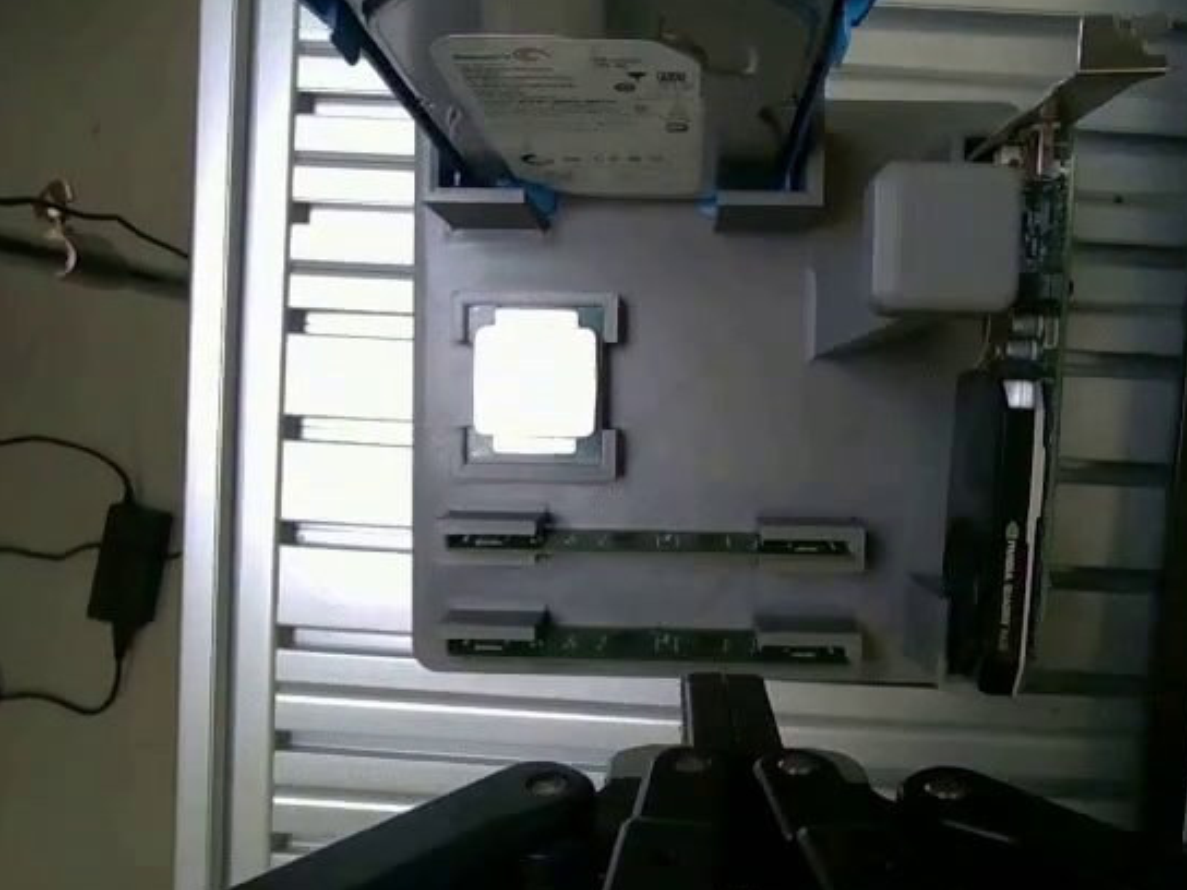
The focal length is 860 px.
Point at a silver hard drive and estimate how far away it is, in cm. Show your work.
Pixel: (583, 77)
Edges: (396, 73), (823, 73)
Apparent size = 823 - 396 = 427 px
Actual size: about 10.0 cm
Depth = focal length * actual size / apparent size = 860 * 10.0 / 427 = 20.1 cm
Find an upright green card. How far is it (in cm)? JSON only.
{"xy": [1009, 511], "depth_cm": 23.2}
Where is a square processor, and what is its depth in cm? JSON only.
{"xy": [535, 382], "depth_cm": 29.4}
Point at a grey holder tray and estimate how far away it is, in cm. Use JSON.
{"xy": [681, 317], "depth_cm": 30.5}
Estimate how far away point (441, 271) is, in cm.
30.8
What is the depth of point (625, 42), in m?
0.183
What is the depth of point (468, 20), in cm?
17.5
